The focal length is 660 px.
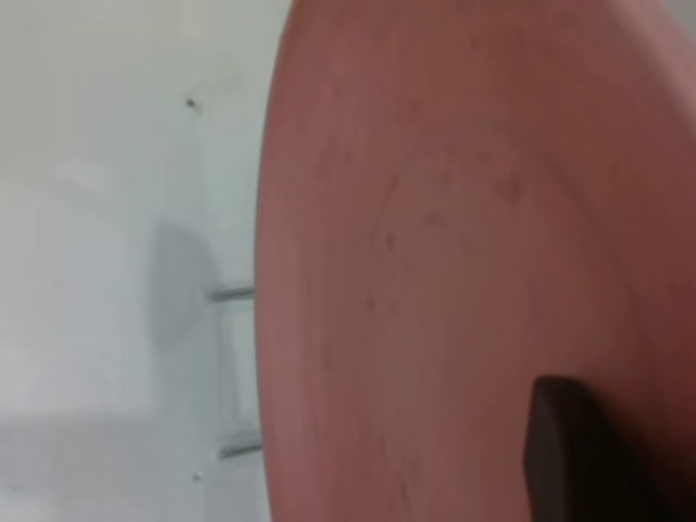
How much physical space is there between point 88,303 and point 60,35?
0.148m

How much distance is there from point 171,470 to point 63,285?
0.361 feet

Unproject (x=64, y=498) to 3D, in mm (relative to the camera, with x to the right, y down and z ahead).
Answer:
(-133, 112, 321)

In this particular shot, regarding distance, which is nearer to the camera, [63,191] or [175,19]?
[63,191]

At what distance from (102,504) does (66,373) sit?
2.62 inches

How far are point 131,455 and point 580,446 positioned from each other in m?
0.286

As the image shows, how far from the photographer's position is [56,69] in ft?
1.172

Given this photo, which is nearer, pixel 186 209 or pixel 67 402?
pixel 67 402

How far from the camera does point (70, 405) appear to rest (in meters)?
0.330

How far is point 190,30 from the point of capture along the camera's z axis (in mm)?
397

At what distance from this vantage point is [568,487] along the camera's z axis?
9.0 cm

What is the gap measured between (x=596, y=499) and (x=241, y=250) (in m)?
0.315

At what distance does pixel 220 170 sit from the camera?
389mm

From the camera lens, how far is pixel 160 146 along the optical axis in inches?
14.77

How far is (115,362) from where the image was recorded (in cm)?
34.3

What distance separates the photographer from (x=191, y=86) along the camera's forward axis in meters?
0.391

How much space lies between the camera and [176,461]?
1.140 ft

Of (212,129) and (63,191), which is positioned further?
(212,129)

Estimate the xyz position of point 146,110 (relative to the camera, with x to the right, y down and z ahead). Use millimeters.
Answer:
(-110, -88, 375)

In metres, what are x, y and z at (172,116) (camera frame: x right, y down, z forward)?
(-0.097, -0.086, 0.381)

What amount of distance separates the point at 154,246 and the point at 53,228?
5.1 cm
